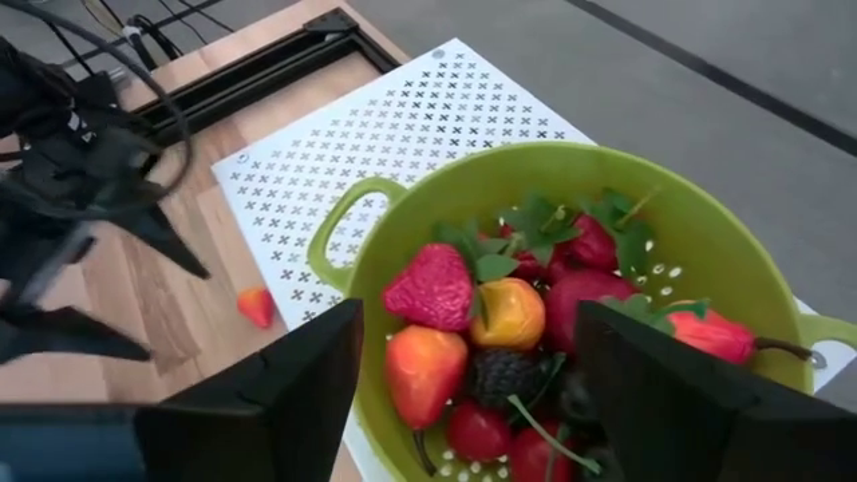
distance left right from fingers to the green colander at (696, 255)? Report lengths in cm. Return JSON. Use signs: + is right.
Answer:
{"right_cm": 9.5}
Along the gripper's forward direction, how far do the fingertips have left to the green colander at (696, 255)? Report lengths in cm. Return JSON.
Answer:
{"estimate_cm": 6.1}
